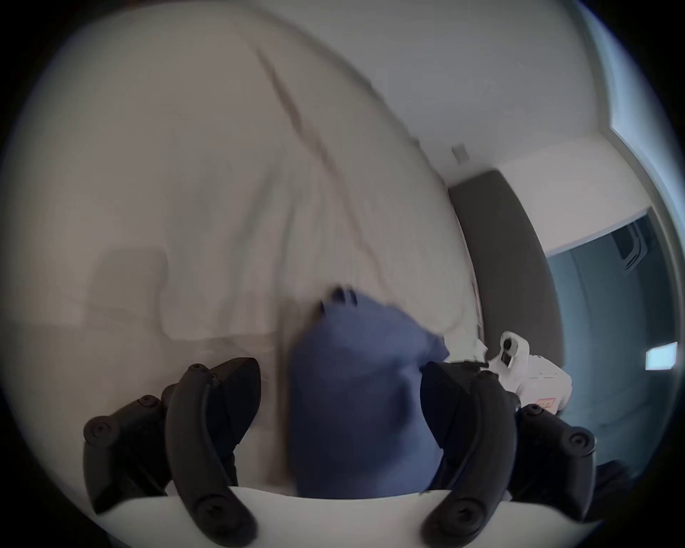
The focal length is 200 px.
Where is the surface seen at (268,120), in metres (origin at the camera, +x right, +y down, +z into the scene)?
(-0.074, -0.152, 0.154)

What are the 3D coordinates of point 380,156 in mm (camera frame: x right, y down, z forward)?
(75, -234, 357)

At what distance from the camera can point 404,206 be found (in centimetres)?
35.2

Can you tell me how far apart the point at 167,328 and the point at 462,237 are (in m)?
1.313

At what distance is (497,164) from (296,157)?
5.793 ft

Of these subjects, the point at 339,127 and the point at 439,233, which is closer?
the point at 339,127

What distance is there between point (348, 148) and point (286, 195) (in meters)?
0.172

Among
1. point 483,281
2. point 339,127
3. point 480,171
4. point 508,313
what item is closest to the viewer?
point 339,127

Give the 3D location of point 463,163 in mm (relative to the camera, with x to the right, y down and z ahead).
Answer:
(918, -848, 1225)

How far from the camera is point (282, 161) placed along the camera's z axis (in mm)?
154

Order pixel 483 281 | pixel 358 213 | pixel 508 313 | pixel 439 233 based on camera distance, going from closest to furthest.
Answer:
pixel 358 213
pixel 439 233
pixel 508 313
pixel 483 281

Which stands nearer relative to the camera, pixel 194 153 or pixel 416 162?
pixel 194 153

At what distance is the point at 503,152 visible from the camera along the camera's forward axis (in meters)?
1.034

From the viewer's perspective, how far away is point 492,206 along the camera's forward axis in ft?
3.717

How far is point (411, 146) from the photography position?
77.2 cm

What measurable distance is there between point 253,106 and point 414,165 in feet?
2.078

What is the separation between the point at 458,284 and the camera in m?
0.562

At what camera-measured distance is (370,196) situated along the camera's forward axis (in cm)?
25.6

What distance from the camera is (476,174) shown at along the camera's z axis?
4.198ft

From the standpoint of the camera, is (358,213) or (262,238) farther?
(358,213)

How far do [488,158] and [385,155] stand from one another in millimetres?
1402

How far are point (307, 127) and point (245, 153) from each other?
4.58 inches

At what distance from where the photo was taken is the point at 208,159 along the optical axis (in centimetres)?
10.1
